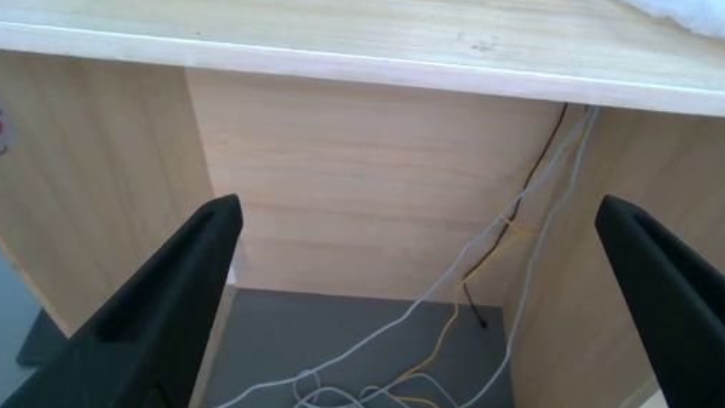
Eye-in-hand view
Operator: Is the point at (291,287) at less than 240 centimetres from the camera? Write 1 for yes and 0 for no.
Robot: 1
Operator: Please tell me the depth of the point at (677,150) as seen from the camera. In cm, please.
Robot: It's 64.2 centimetres away.
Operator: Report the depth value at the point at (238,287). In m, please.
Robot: The point at (238,287) sits about 1.371 metres away.
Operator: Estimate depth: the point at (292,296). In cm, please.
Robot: Close to 135.9 centimetres.
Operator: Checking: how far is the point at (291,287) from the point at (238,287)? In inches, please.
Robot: Around 5.9 inches, point to point.
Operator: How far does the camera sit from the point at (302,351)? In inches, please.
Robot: The depth is 49.0 inches.
